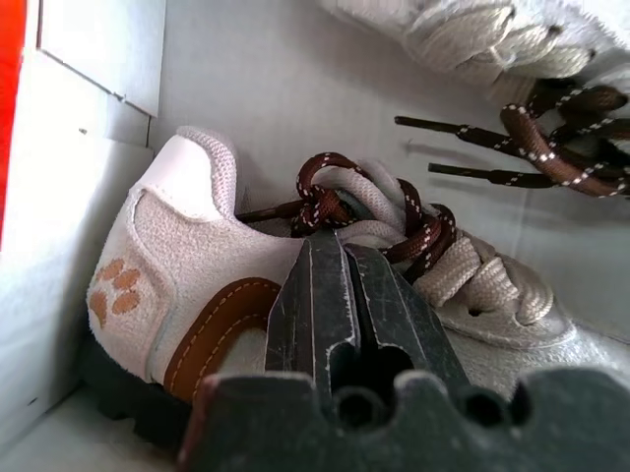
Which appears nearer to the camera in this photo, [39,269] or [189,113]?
[39,269]

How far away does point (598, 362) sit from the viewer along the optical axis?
0.086 metres

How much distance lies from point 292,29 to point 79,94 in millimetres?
72

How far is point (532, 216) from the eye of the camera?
12.9 centimetres

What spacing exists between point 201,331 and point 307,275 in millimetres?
38

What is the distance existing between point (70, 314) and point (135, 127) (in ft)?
0.209

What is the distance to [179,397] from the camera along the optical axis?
0.098 meters

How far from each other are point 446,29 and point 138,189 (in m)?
0.086

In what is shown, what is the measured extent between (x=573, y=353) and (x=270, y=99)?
117mm

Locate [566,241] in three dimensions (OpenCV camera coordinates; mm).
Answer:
(86, 2, 129)

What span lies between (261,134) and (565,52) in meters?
0.092

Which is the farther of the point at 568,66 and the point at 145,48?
the point at 145,48

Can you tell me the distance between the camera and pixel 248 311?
0.321 feet

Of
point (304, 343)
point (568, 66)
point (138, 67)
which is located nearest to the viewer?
point (304, 343)

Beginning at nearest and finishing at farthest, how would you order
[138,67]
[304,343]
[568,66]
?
[304,343], [568,66], [138,67]

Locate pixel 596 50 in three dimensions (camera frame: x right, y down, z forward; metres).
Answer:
(0.064, -0.041, 0.085)

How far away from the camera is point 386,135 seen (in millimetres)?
132

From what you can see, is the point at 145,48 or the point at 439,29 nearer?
the point at 439,29

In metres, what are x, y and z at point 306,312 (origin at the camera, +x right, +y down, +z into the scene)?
(0.000, 0.013, 0.066)

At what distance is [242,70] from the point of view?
138 millimetres

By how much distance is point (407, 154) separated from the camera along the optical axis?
13.2cm

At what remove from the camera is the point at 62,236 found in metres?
0.103

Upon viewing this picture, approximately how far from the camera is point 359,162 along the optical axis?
0.364ft
